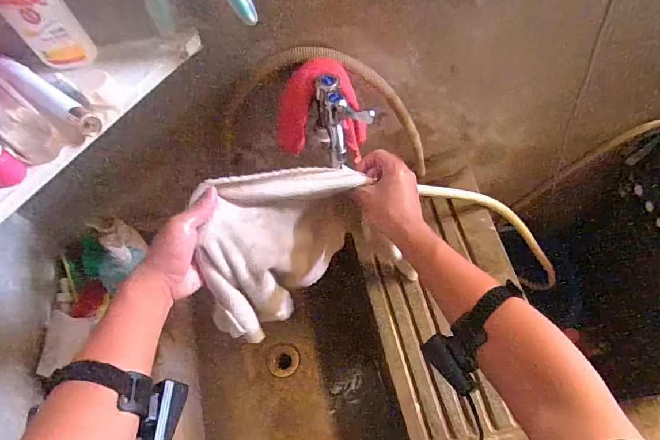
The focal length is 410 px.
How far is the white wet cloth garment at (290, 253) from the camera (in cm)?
57.2
